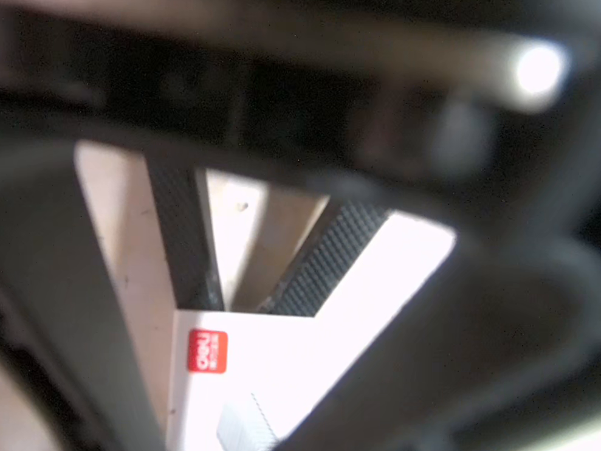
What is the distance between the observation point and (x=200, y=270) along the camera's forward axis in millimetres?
84

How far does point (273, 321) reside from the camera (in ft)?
0.29

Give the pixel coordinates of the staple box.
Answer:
[275,363]

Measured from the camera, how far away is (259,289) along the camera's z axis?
0.10m

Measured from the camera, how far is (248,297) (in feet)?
0.34

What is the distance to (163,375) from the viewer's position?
0.10m

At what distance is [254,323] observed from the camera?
8.7 centimetres

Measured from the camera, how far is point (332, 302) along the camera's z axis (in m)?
0.11

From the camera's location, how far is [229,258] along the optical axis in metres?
0.10
